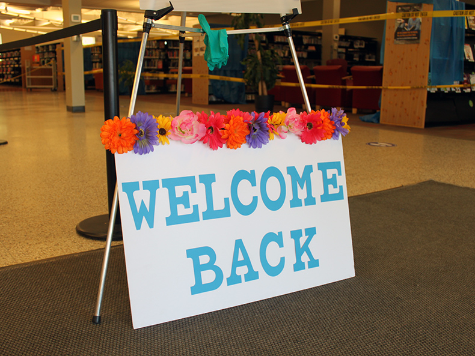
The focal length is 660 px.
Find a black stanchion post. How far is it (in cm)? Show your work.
Location: (110, 110)
Edge pixels: (101, 238), (112, 9)
Span in pixels = √((112 − 101)² + (238 − 9)²) = 229 px
Physical span ≈ 83.3 cm
Distance from the camera = focal length × physical span ÷ span in pixels = 660 × 83.3 ÷ 229 = 240.1 cm
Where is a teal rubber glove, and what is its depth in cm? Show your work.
Location: (214, 45)
Edge pixels: (201, 14), (220, 66)
Span in pixels = √((220 − 201)² + (66 − 14)²) = 55 px
Physical span ≈ 18.0 cm
Distance from the camera = focal length × physical span ÷ span in pixels = 660 × 18.0 ÷ 55 = 216.0 cm
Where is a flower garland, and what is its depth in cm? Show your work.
Location: (221, 129)
Edge pixels: (100, 134), (347, 123)
Span in pixels = √((347 − 100)² + (134 − 123)²) = 247 px
Physical span ≈ 74.9 cm
Distance from the camera = focal length × physical span ÷ span in pixels = 660 × 74.9 ÷ 247 = 200.1 cm
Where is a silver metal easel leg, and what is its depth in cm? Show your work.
Location: (131, 108)
Edge pixels: (95, 322), (153, 10)
Span in pixels = √((153 − 95)² + (322 − 10)²) = 317 px
Physical span ≈ 95.7 cm
Distance from the camera = focal length × physical span ÷ span in pixels = 660 × 95.7 ÷ 317 = 199.2 cm
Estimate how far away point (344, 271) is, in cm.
224.1
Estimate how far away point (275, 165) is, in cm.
212.0
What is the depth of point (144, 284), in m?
1.929
